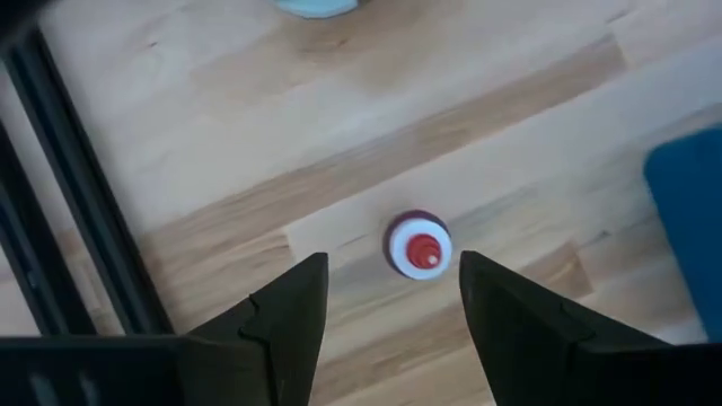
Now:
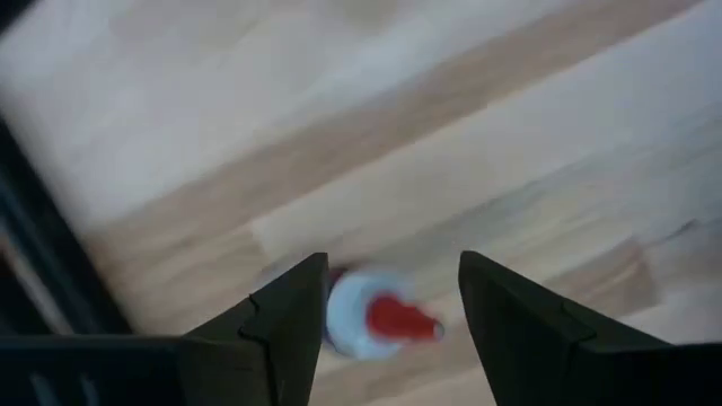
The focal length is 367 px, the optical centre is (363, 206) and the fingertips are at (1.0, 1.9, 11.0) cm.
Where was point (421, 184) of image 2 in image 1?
[415, 200]
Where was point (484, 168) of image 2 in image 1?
[461, 189]
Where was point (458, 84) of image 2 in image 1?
[442, 130]
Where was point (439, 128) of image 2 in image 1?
[427, 160]
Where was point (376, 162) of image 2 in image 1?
[380, 184]
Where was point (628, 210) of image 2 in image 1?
[564, 221]
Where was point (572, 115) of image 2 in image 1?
[521, 154]
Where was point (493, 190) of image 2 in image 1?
[468, 205]
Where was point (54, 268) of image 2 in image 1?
[117, 264]
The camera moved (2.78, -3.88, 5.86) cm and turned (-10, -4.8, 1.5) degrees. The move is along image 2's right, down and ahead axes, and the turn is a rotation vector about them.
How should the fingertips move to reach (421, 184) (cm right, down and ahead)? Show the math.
Match in image 1: (415, 200)
Lens distortion: small
Without the rotation = (415, 200) rotated by (10, 4.8, -1.5) degrees = (447, 133)
Parallax in y = 133 - 184 = -51 px
Pixels from centre = 133 - 206 = -73 px
Depth = (focal length * move down - pixels from centre * move ahead) / parallax = (367 * (-3.88) - (-73) * 5.86) / (-51) = (-1423.96 - (-427.78)) / (-51) = -996.18 / (-51) = 19.5 cm
Right of the camera = (x - centre x) * depth / focal length = (421 - 363) * 19.5 / 367 = 3.1 cm
Down from the camera = (y - centre y) * depth / focal length = (184 - 206) * 19.5 / 367 = -1.2 cm
Offset = (right, down, depth) - fingertips = (3.1, -1.2, 19.5) - (1.0, 1.9, 11.0) = (2.1, -3.1, 8.5) cm
Would closing now pinch that exact spot? no
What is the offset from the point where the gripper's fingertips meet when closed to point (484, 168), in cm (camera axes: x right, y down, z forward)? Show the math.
Match in image 1: (461, 189)
Lens distortion: small
Without the rotation = (461, 189) rotated by (10, 4.8, -1.5) degrees = (496, 119)
Parallax in y = 119 - 168 = -49 px
Pixels from centre = 119 - 206 = -87 px
Depth = (focal length * move down - pixels from centre * move ahead) / parallax = (367 * (-3.88) - (-87) * 5.86) / (-49) = (-1423.96 - (-509.82)) / (-49) = -914.14 / (-49) = 18.7 cm
Right of the camera = (x - centre x) * depth / focal length = (484 - 363) * 18.7 / 367 = 6.2 cm
Down from the camera = (y - centre y) * depth / focal length = (168 - 206) * 18.7 / 367 = -1.9 cm
Offset = (right, down, depth) - fingertips = (6.2, -1.9, 18.7) - (1.0, 1.9, 11.0) = (5.2, -3.8, 7.7) cm
Would closing now pinch that exact spot? no
